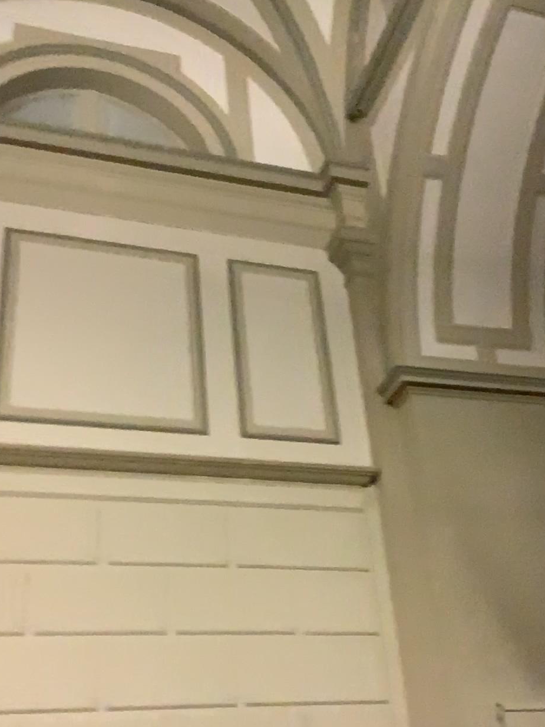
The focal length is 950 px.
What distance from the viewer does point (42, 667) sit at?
4179 millimetres

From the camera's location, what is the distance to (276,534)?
488cm

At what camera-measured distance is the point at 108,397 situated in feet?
16.4

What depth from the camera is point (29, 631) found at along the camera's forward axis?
4.25 metres

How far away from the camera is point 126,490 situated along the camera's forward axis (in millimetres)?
4776

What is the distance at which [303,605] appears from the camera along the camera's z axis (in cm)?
471

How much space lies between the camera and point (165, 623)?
446 cm

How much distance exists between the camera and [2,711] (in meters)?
4.03
